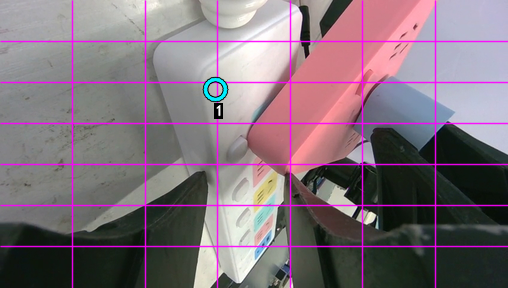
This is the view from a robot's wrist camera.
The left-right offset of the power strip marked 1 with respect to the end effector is 1 cm left.
